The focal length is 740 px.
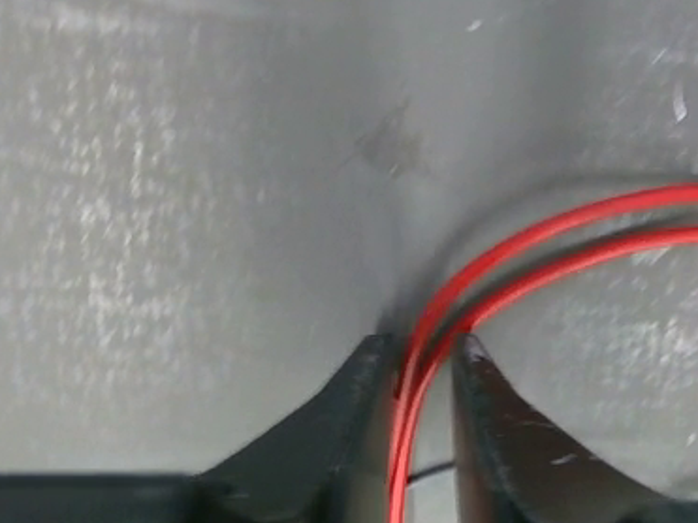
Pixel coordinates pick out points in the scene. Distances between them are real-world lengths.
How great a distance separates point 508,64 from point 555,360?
60 mm

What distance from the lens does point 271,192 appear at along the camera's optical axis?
0.464 ft

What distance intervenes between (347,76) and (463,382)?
5.8 cm

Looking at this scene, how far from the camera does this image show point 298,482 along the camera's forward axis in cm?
7.8

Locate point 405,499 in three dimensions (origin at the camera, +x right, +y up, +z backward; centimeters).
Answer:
(1.3, -5.4, -16.6)

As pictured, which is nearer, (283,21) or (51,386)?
(283,21)

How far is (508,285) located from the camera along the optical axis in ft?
0.470

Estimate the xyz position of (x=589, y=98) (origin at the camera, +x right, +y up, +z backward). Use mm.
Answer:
(43, 29, -128)

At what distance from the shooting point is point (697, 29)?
0.122 meters

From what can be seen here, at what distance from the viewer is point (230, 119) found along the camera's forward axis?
5.39 inches

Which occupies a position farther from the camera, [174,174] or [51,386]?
[51,386]

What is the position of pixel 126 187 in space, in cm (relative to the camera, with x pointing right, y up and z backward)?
(-4.2, 1.4, -14.4)

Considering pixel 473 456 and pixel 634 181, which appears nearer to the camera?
pixel 473 456

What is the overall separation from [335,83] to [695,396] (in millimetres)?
97

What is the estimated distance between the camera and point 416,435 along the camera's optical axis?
0.520ft

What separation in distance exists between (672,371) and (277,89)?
3.81 inches

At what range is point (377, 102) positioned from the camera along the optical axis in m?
0.133

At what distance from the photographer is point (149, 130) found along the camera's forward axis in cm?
14.0

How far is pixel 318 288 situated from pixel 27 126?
6.2cm

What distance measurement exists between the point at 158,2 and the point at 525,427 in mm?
95

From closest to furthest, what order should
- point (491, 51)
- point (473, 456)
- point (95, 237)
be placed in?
point (473, 456), point (491, 51), point (95, 237)

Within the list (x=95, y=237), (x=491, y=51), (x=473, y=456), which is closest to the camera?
(x=473, y=456)

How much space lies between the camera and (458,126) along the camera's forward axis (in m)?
0.133
